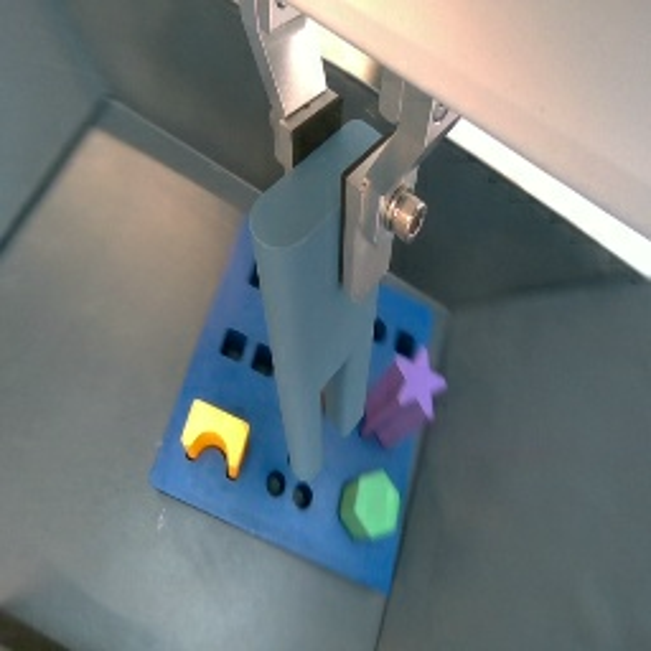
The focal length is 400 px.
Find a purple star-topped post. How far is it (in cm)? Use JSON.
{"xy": [400, 403], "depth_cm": 30.6}
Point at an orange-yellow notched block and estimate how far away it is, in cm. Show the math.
Position in the image: (207, 425)
Endpoints: (185, 424), (245, 452)
Size in the image = √((245 - 185)² + (452 - 424)²) = 66 px
Physical size ≈ 5.1 cm
Distance from the camera = focal length × physical size / size in the image = 400 × 5.1 / 66 = 30.9 cm
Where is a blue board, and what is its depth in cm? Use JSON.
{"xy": [232, 370], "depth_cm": 39.0}
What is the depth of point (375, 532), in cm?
32.2
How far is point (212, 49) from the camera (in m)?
0.428
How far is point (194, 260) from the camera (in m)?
0.469
